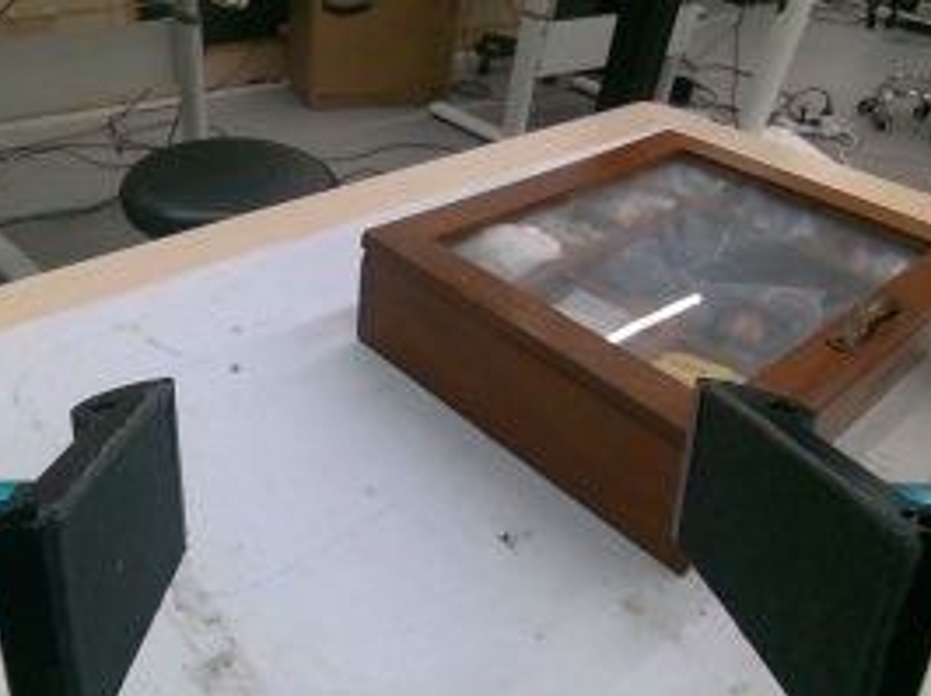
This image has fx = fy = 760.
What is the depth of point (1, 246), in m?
1.594
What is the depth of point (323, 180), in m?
1.094
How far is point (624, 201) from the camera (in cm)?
42.2
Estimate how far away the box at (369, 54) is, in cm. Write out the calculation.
Actual size ≈ 56.5 cm
Endpoints: (288, 54), (453, 54)
Size in the image = 453 - 288 = 165 px
Distance = focal length · actual size / size in the image = 760 · 56.5 / 165 = 260.2 cm
